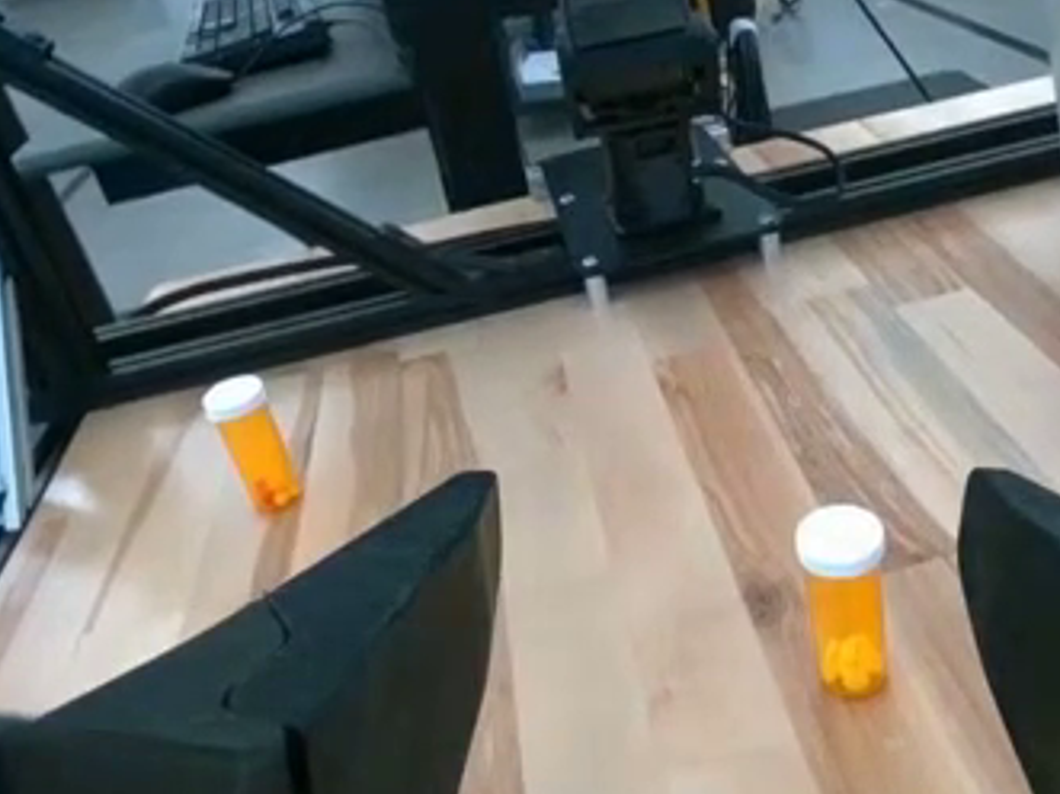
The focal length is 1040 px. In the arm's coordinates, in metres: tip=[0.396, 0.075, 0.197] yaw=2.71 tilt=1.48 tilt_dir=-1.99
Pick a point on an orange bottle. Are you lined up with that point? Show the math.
Orange bottle: at (847, 597)
Spot straight below the gripper: below the image
Gap right in the image ≈ 0.022 m
Gap up in the image ≈ 0.158 m
Image right, in the arm's axes = (cos(yaw), sin(yaw)) = (cos(2.71), sin(2.71)) = (-0.908, 0.418)
Image up, in the arm's axes = (-sin(yaw), cos(yaw)) = (-0.418, -0.908)
Move = gap right · image right + gap up · image up = 0.022 · (-0.908, 0.418) + 0.158 · (-0.418, -0.908) = (-0.086, -0.134) m
Goal = tip + move = (0.396, 0.075) + (-0.086, -0.134) = (0.310, -0.059) m
Length of the move = √((-0.086)² + (-0.134)²) = 0.159 m
Lined up (within 0.02 m)? 0.159 ≥ 0.02, so no
